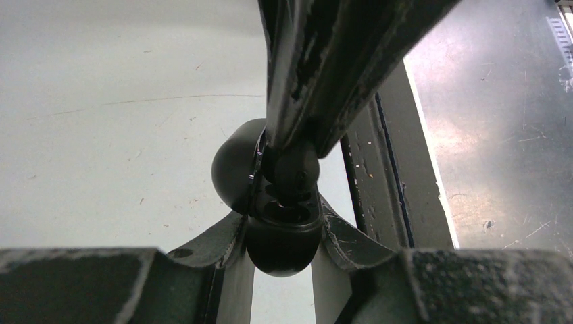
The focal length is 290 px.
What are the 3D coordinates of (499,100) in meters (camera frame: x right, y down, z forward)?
(0.340, -0.100, 0.464)

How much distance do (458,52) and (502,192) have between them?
23.3 cm

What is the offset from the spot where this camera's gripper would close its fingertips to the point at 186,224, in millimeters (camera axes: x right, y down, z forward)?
(-110, 49, 166)

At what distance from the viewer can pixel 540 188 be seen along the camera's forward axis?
431 millimetres

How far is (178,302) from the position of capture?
0.098 feet

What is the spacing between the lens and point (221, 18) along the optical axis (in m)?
0.397

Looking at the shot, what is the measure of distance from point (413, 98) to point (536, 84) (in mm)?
254

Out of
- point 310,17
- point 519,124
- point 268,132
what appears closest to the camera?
point 310,17

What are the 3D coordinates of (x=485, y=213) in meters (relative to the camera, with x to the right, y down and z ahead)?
(0.272, 0.071, 0.399)

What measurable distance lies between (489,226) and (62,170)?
0.527 meters

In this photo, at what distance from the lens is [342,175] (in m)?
0.371

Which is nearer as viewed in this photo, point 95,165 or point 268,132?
point 268,132

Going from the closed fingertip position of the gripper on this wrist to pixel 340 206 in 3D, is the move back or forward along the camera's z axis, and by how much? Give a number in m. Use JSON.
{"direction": "forward", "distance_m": 0.210}

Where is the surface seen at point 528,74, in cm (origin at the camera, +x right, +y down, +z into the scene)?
(41.4, -15.1, 49.6)

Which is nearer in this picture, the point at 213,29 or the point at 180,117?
the point at 180,117

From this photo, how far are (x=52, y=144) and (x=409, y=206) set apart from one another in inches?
16.56

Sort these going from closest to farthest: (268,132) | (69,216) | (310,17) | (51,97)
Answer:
(310,17), (268,132), (69,216), (51,97)

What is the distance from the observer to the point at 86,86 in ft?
1.091

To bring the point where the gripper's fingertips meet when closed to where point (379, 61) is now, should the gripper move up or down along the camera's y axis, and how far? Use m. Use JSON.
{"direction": "up", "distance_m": 0.040}

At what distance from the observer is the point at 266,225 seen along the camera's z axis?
9.8 cm

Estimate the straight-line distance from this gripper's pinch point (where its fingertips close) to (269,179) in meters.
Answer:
0.056

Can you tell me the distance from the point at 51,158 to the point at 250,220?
12.42 inches

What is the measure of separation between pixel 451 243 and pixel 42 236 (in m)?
0.462

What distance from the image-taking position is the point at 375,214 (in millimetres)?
364

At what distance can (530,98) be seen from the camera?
48.0 centimetres

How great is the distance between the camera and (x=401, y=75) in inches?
16.95

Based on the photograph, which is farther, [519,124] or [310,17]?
[519,124]
